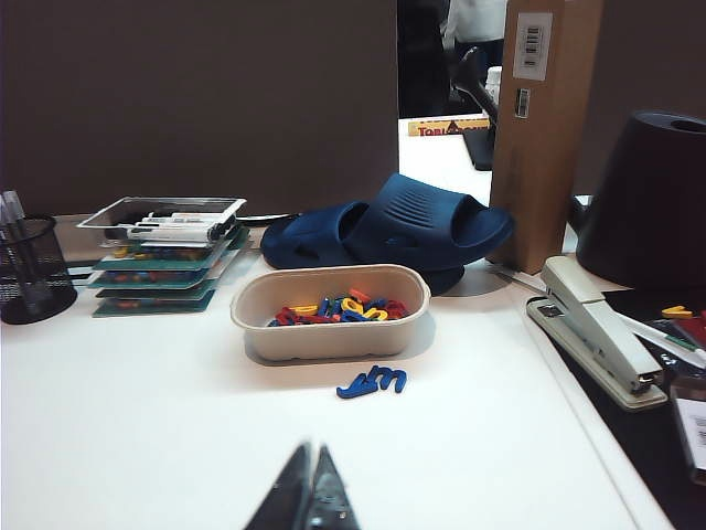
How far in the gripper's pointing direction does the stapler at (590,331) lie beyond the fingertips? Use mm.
Looks like 284 mm.
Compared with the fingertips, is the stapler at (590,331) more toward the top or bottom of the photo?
The stapler at (590,331) is closer to the top edge than the fingertips.
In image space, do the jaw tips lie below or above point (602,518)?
The jaw tips appear above point (602,518) in the 2D image.
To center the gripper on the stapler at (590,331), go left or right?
That's right.
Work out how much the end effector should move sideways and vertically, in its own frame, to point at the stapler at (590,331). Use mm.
Go 204 mm to the right and 198 mm down.
